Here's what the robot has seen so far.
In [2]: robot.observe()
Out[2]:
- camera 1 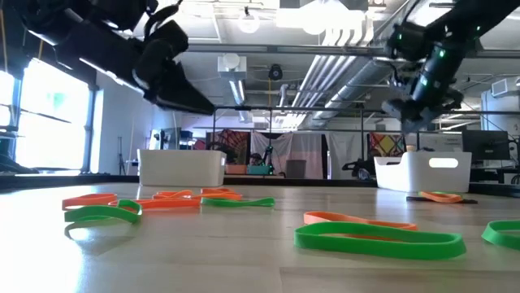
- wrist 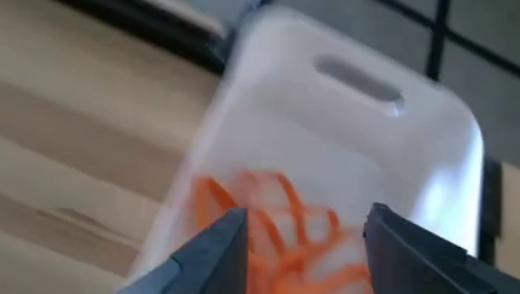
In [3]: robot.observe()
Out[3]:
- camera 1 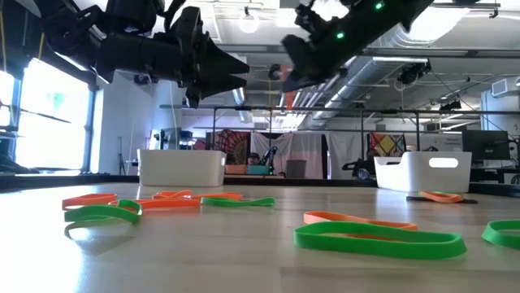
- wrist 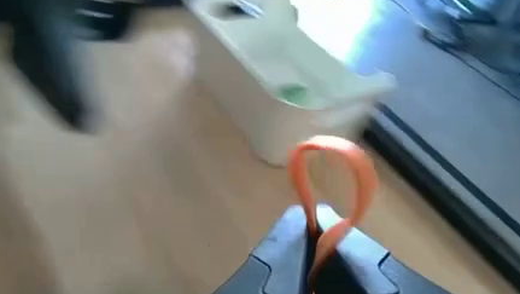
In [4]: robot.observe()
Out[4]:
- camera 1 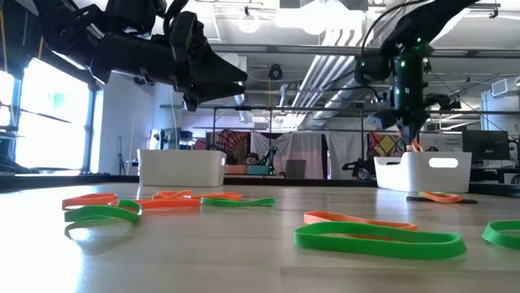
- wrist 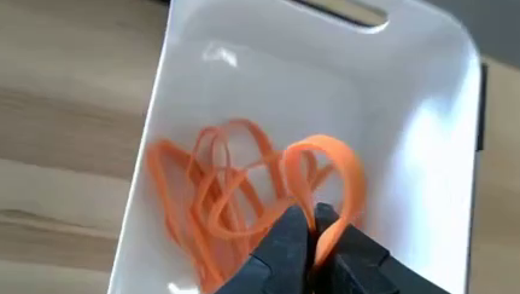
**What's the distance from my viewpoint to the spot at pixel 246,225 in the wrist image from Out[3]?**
12.6 inches

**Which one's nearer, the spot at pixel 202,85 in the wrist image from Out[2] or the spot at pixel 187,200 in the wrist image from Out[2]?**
the spot at pixel 187,200 in the wrist image from Out[2]

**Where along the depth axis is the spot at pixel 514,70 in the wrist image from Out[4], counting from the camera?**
11.7 inches

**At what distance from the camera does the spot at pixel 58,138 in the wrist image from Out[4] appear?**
7.5 inches

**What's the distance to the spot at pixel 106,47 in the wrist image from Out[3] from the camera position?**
17.9 inches

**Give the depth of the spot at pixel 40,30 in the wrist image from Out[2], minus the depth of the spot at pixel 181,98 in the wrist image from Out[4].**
1.7 inches

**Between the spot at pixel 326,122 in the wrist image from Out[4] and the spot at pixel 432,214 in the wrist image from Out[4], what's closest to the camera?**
the spot at pixel 432,214 in the wrist image from Out[4]

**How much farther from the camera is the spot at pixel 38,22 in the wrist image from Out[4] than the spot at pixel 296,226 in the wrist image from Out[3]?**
4.2 inches

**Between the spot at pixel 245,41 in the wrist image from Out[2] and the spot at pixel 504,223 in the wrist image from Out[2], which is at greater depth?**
the spot at pixel 504,223 in the wrist image from Out[2]

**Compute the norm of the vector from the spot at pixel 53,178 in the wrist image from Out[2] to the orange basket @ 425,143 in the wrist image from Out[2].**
8.4 inches

